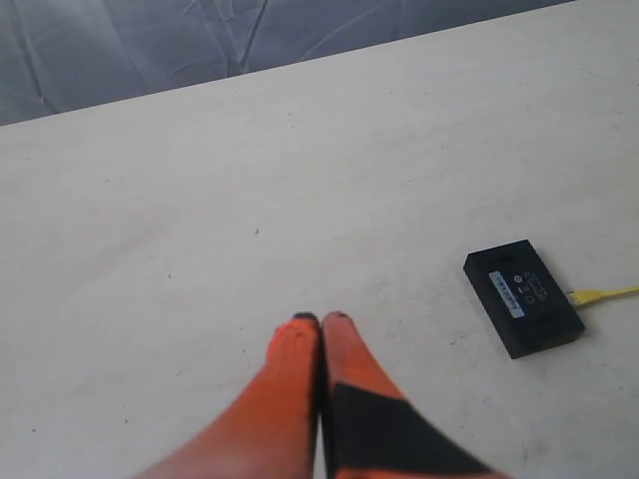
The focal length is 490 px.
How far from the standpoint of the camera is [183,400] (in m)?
0.360

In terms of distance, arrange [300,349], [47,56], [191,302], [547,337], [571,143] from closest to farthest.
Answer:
1. [300,349]
2. [547,337]
3. [191,302]
4. [571,143]
5. [47,56]

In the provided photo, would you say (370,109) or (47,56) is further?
(47,56)

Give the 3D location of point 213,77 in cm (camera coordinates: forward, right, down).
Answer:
(75.3, -16.0, -21.4)

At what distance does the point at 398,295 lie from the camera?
40.7cm

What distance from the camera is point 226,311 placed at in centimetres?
40.3

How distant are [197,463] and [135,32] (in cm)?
70.8

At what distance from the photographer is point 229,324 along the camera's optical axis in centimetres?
39.6

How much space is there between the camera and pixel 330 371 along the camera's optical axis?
9.2 centimetres

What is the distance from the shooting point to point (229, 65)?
0.747 m

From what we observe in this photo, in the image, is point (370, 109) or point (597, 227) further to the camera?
point (370, 109)

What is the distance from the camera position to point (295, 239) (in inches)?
17.60

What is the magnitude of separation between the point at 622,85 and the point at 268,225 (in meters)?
0.439

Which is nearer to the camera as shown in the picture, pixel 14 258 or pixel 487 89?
pixel 14 258

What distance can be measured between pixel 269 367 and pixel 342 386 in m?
0.014

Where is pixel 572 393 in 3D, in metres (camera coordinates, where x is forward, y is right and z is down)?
(0.352, 0.181, 0.125)

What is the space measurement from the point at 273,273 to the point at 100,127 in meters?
0.284

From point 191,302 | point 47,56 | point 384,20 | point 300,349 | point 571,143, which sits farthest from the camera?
point 384,20

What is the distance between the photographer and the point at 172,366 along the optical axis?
0.376 m

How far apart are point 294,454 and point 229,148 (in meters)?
0.482

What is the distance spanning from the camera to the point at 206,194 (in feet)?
1.589

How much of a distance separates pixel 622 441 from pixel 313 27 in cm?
63.1

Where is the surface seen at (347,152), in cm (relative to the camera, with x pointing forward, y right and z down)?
(51.5, 3.1, -6.9)
